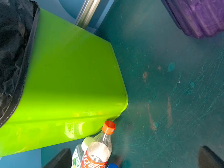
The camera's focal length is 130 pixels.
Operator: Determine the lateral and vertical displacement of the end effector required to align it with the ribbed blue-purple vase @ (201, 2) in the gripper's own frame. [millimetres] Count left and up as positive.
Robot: [-88, 90]
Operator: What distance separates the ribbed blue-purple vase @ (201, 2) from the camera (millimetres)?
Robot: 161
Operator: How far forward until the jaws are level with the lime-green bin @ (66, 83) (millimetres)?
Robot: 151
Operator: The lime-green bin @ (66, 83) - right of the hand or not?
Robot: No
